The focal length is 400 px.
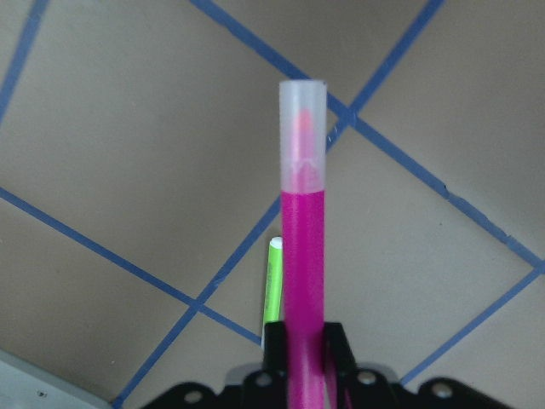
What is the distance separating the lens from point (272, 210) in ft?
1.18

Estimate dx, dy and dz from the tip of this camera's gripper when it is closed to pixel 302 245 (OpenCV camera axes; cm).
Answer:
(-0.2, -4.3, -2.1)

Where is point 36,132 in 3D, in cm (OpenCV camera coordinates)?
(-20.4, -6.2, 33.8)

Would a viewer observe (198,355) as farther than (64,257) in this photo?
Yes

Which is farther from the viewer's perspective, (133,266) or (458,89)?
(133,266)

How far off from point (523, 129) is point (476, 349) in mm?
237

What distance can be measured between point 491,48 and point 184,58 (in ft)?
0.77

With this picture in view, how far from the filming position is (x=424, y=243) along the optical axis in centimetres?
36.8

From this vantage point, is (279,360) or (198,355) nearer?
(279,360)

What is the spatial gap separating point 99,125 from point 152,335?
8.97 inches

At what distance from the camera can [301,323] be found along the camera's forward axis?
5.65 inches

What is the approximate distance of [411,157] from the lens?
0.34 metres

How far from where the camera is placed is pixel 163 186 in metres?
0.35

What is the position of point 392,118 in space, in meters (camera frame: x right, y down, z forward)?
(0.096, -0.070, 0.322)

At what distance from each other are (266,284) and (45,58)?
0.886ft

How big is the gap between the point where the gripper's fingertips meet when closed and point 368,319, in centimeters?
26.7

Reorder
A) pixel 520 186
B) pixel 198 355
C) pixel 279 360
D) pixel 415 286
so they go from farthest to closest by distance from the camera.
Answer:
pixel 198 355 > pixel 415 286 > pixel 520 186 > pixel 279 360

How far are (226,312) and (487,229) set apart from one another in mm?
264

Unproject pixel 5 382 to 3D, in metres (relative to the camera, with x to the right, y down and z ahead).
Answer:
(-0.305, 0.202, 0.445)

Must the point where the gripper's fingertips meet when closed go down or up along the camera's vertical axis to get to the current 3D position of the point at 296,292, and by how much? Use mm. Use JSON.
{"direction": "up", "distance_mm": 26}

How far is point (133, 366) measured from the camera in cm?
44.7

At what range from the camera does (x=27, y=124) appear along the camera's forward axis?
336mm

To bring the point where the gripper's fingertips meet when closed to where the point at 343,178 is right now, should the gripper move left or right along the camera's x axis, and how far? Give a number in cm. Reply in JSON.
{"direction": "right", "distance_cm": 4.9}

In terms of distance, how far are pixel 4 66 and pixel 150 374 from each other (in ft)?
1.12

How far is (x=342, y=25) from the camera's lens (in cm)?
29.5

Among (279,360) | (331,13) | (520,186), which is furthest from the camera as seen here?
(520,186)

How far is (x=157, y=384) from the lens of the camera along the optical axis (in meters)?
0.46
